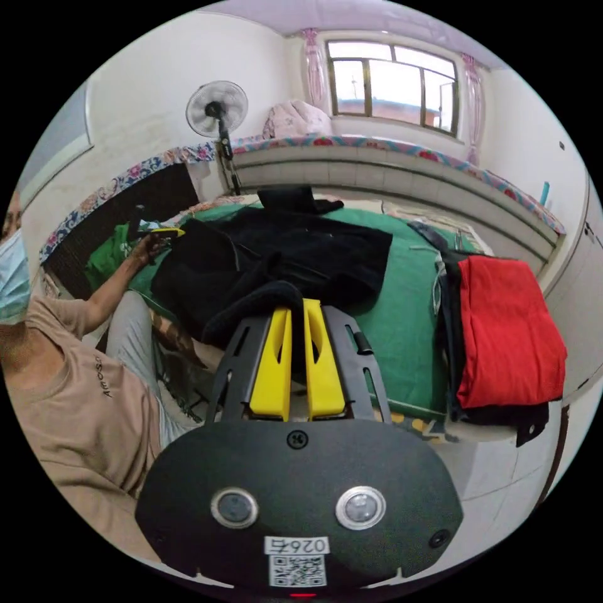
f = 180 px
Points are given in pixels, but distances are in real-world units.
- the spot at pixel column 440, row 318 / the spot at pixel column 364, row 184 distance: 143.4cm.
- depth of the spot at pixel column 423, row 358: 33.9cm.
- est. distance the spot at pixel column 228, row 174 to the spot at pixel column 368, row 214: 181.6cm.
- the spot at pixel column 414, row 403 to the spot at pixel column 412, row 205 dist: 161.5cm.
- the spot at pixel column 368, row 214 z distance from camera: 75.0cm.
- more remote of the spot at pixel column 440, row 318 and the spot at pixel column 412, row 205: The spot at pixel column 412, row 205.
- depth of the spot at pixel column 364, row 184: 128.4cm.
